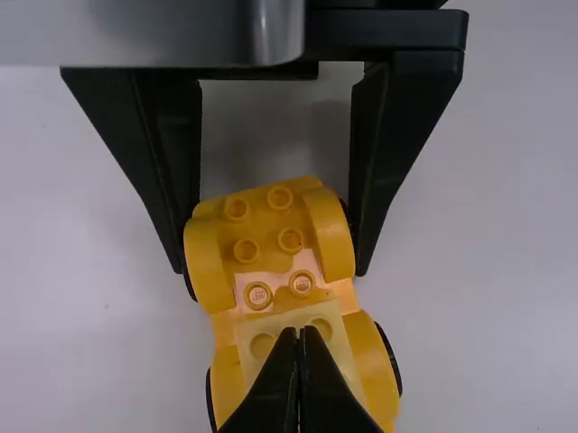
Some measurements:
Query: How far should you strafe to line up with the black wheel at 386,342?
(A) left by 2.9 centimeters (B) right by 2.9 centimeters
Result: B
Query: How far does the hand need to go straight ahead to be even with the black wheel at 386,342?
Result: 1.6 centimeters
